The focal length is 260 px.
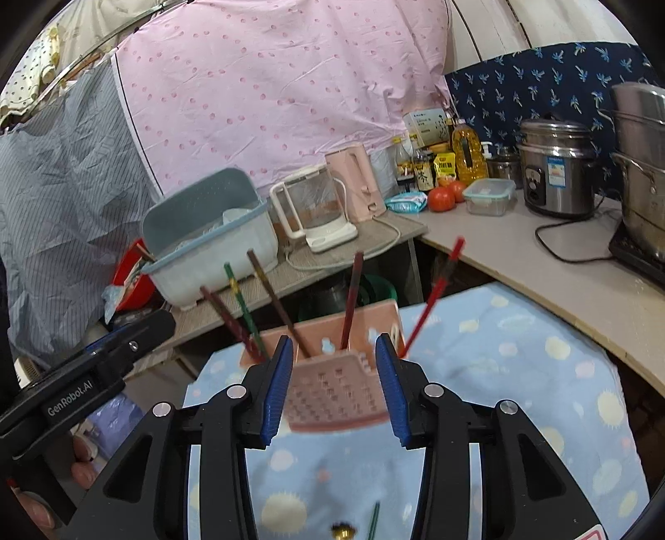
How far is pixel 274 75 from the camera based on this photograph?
0.67 m

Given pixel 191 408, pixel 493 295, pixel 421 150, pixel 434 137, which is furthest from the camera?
pixel 434 137

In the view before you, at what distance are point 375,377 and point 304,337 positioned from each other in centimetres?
10.0

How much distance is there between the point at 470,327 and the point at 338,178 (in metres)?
0.57

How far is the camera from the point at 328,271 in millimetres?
606

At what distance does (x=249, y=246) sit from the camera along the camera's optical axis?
0.64 metres

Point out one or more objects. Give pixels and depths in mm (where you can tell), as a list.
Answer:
- lidded container (488, 196): 581 mm
- pink kettle (356, 183): 737 mm
- rice cooker (557, 173)

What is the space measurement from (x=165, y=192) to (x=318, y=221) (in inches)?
22.16

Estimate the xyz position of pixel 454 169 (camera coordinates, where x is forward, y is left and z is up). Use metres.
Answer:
(0.791, -0.430, 0.395)

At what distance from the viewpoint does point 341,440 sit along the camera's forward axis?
0.29m

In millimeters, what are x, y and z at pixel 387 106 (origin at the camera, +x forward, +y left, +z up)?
(878, -219, 714)

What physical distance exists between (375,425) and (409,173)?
92.0cm

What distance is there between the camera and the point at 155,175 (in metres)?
0.68

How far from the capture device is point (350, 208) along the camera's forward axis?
788 mm

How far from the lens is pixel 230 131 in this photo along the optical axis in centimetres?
71.6

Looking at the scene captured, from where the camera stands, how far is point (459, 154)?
2.406 ft

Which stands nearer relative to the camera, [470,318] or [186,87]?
[470,318]

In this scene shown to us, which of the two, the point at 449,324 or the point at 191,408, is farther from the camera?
the point at 449,324
